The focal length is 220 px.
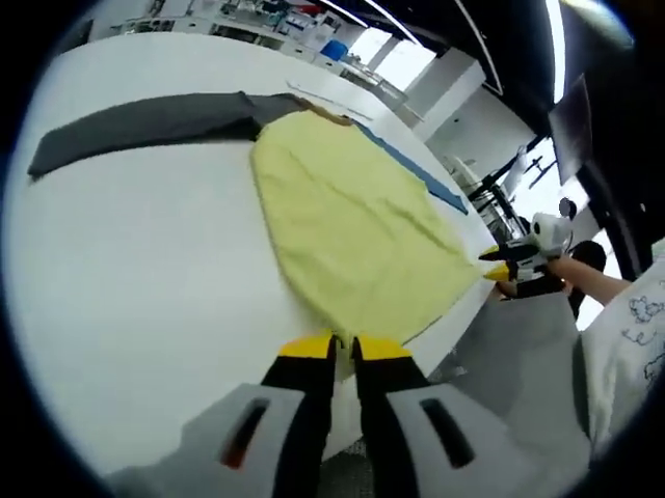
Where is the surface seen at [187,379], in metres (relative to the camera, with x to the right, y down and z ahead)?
(-0.081, 0.071, 0.078)

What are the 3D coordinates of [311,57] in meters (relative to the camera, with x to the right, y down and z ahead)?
(-0.319, -1.963, 1.658)

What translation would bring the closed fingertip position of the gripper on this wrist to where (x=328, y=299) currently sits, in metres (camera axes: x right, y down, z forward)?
(-0.007, -0.011, 0.033)

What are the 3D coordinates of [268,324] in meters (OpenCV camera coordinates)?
(-0.046, 0.050, 0.126)

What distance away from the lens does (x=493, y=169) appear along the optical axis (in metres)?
3.696

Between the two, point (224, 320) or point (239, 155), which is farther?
point (239, 155)

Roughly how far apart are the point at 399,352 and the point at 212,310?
0.105 m

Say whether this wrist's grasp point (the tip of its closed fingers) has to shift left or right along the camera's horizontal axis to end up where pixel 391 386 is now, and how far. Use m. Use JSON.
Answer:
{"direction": "right", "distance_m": 0.020}

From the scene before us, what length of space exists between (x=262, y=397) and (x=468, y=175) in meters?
2.475

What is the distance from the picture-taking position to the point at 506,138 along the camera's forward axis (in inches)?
130.91

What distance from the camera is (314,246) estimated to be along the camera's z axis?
0.585 ft

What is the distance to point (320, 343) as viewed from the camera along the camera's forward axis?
10.1 cm

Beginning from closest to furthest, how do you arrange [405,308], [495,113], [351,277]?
[351,277], [405,308], [495,113]

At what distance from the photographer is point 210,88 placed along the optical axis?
0.774 feet

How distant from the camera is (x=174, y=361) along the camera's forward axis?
7.8 centimetres

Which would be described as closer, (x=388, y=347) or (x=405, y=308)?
(x=388, y=347)

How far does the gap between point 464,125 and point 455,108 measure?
619mm

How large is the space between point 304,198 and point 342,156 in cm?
13.8

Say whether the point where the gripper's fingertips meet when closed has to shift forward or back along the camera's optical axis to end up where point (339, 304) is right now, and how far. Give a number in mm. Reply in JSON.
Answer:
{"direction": "forward", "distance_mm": 36}

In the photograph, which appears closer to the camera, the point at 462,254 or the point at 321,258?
the point at 321,258

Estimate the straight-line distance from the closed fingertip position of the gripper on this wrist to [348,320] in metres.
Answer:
0.034

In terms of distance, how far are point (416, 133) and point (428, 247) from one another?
14.227 ft

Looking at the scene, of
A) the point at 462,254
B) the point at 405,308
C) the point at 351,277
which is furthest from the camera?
the point at 462,254

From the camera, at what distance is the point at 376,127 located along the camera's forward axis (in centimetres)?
55.6

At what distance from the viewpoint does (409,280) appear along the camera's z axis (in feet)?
0.752

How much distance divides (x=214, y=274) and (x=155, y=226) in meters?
0.058

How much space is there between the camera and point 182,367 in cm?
7.9
